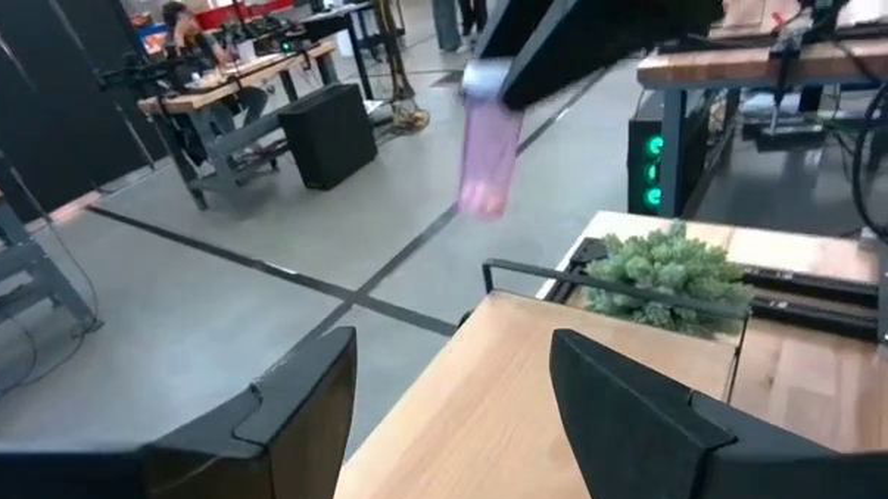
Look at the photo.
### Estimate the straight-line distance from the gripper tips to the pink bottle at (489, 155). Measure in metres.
0.091

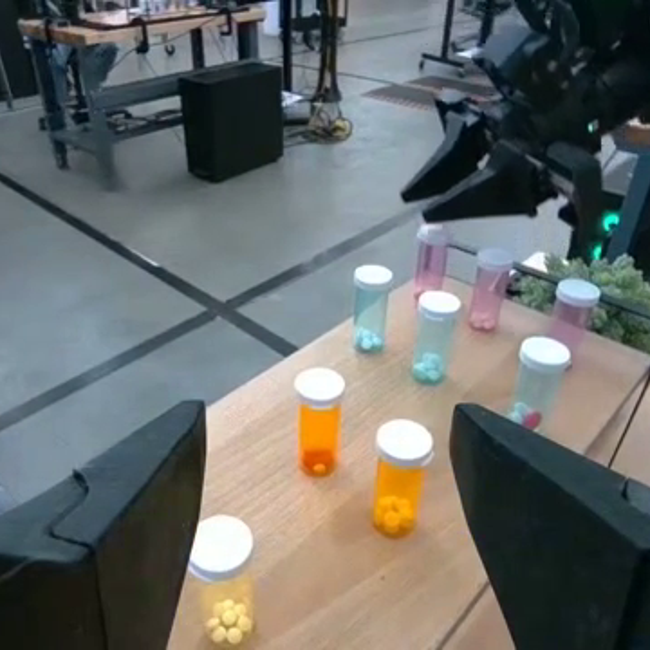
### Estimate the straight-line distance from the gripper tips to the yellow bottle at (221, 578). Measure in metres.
0.137

